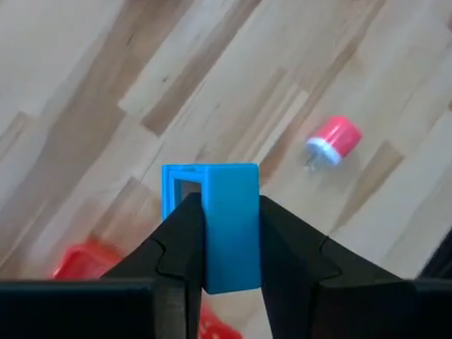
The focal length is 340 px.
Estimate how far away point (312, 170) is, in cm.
32.2
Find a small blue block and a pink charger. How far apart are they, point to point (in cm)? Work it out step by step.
Small blue block: at (228, 181), depth ≈ 9.0 cm
Pink charger: at (332, 142), depth ≈ 29.0 cm
Difference in the image plane ≈ 11.2 cm
Depth difference = 29.0 − 9.0 = 20.0 cm
Total distance = √(difference in the image plane² + depth difference²) = √(11.2² + 20.0²) = 22.9 cm
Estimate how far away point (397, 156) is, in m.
0.342
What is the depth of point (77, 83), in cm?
26.5
